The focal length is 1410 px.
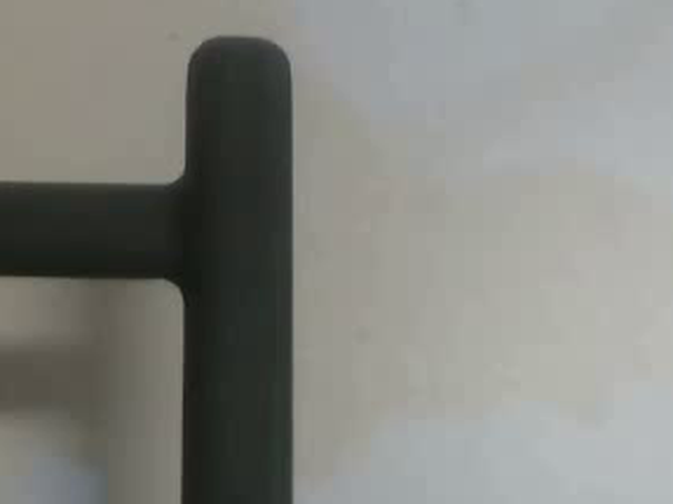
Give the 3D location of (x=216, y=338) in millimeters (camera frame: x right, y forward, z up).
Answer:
(-14, 163, -10)

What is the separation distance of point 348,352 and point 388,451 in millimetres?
20

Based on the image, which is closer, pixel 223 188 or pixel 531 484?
pixel 223 188

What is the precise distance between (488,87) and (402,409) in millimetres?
66

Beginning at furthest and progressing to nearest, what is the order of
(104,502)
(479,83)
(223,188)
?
(479,83) > (104,502) > (223,188)

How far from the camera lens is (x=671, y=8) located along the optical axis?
0.953 feet

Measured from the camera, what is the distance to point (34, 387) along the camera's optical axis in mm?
257

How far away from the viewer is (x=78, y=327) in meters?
0.261

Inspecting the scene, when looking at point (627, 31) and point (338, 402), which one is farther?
point (627, 31)

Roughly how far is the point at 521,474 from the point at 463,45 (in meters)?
0.084

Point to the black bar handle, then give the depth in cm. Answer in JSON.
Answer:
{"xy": [235, 409], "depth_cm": 16.1}

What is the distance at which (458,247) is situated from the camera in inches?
10.77

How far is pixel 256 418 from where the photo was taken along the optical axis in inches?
6.35

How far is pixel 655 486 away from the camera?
26.7 cm

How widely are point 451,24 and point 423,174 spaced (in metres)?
0.031

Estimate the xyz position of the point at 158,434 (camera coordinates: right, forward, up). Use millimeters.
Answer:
(-33, 258, -34)

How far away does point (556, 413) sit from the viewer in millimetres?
268

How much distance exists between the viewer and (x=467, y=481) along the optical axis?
262 millimetres
